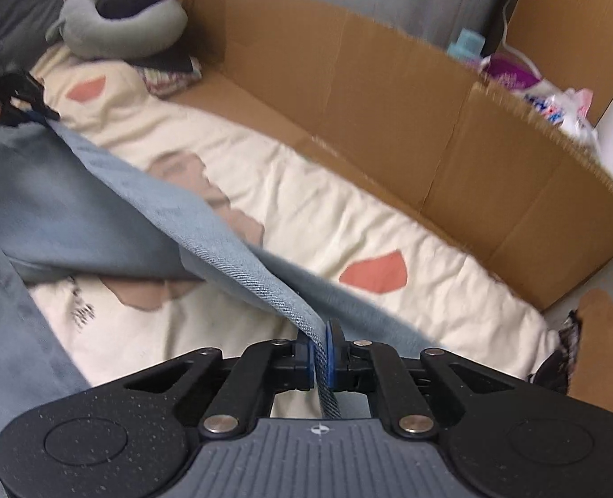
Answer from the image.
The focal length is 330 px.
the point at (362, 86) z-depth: 0.45 m
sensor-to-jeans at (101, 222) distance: 0.37 m
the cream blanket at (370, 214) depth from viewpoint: 0.45 m
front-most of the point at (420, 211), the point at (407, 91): The point at (407, 91)
